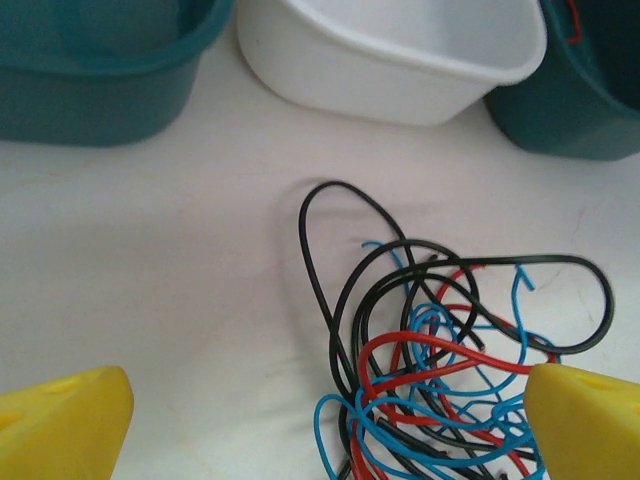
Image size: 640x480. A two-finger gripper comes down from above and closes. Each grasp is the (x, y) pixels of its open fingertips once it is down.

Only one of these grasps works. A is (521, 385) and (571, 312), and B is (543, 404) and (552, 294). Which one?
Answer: B

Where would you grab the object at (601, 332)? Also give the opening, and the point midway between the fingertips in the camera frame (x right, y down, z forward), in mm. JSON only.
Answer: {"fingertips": [[550, 319], [570, 368]], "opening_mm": 28, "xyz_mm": [134, 58, 218]}

